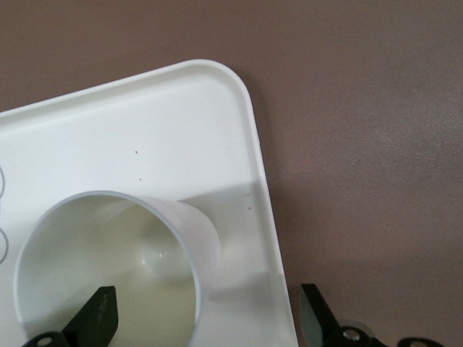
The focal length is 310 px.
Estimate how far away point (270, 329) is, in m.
0.19
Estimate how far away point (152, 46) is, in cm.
20.5
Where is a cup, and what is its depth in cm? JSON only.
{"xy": [151, 248], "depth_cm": 19.9}
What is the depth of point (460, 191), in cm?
17.2
